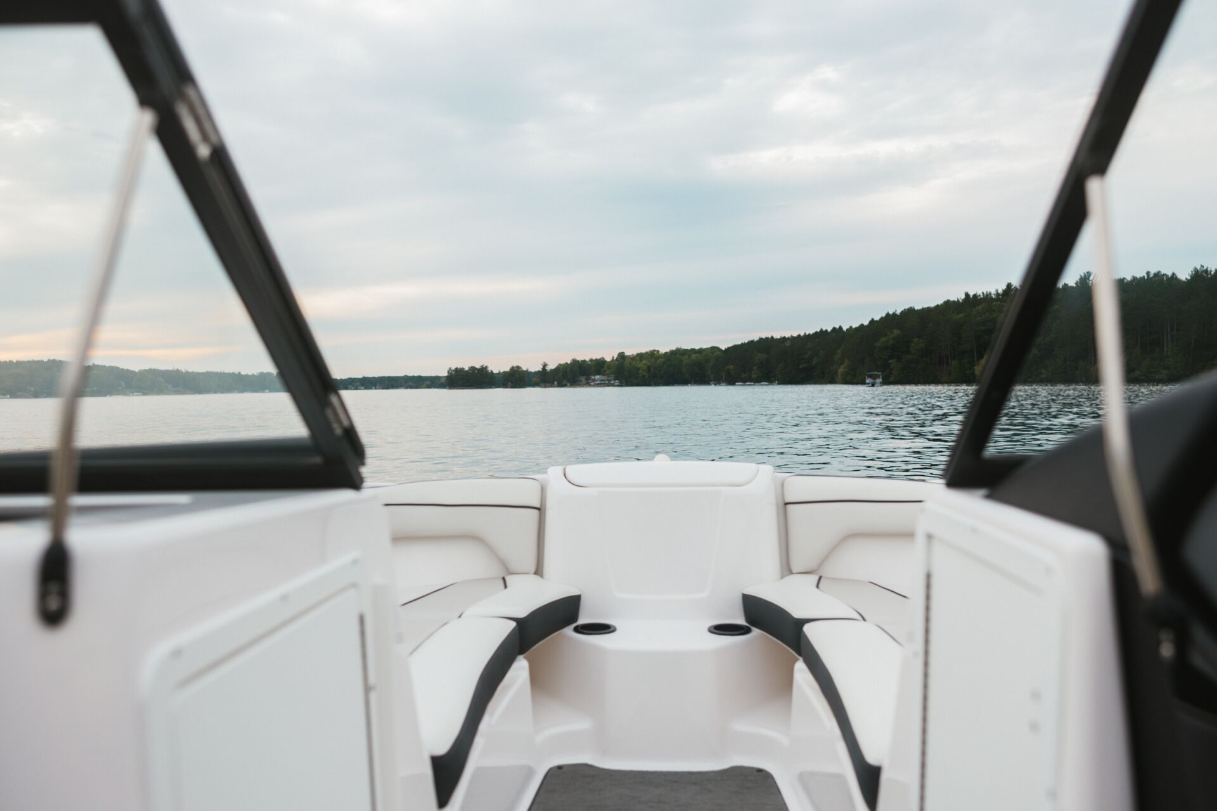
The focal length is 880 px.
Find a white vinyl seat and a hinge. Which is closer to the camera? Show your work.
White vinyl seat: at (489, 600), depth ~ 177.9 cm
Hinge: at (198, 121), depth ~ 74.6 cm
Comparison: 74.6 < 177.9
Closer: hinge
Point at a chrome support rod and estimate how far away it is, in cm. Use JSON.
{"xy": [75, 381], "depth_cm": 62.1}
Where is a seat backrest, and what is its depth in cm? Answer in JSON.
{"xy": [661, 536], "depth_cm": 201.8}
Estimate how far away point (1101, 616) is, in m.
0.651
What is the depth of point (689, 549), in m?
2.010
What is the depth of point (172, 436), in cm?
101.8
